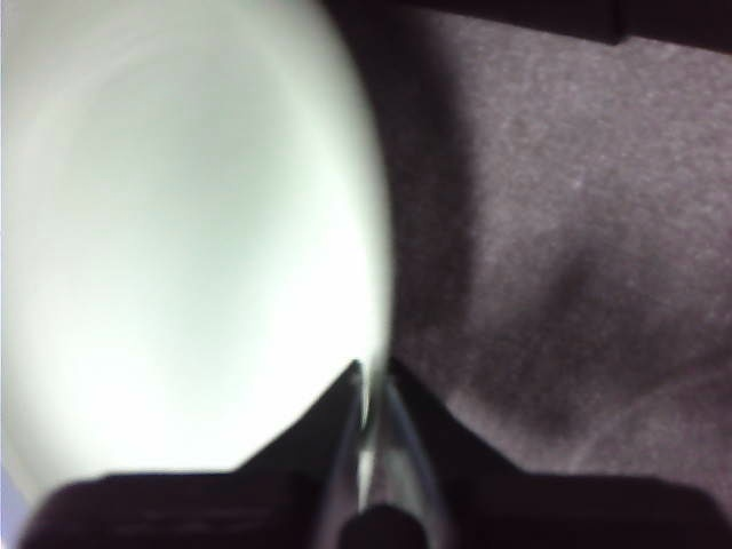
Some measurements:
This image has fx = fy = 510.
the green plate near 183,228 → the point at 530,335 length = 11.2 cm
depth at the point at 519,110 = 12.3 cm
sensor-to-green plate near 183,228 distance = 16.6 cm
